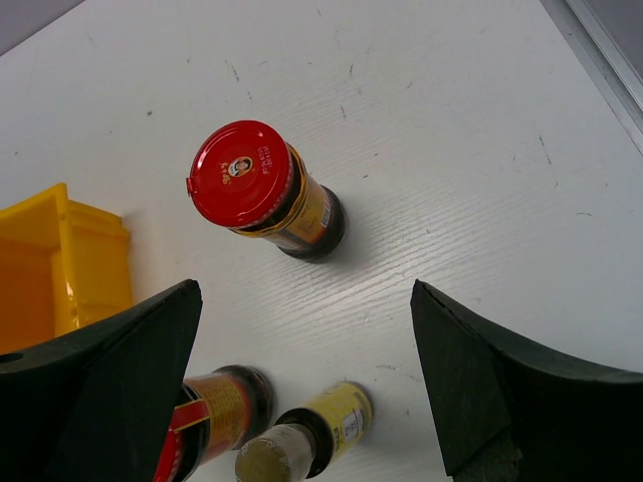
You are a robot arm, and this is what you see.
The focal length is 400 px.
the jar span across:
61 millimetres.
Euclidean distance the yellow bottle at (x=306, y=437) to the jar at (x=262, y=192):
132 millimetres.
the yellow bottle depth (from camera):
202 millimetres.
